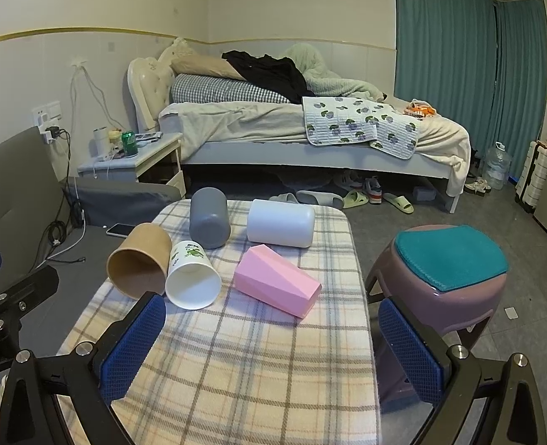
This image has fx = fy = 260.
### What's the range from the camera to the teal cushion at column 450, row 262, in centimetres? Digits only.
43.8

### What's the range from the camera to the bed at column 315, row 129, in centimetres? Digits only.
132.9

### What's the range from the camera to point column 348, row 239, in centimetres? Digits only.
44.6

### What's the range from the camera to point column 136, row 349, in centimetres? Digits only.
7.6

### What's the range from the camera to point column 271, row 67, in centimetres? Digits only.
146.2

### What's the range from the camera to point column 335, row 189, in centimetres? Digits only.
171.4

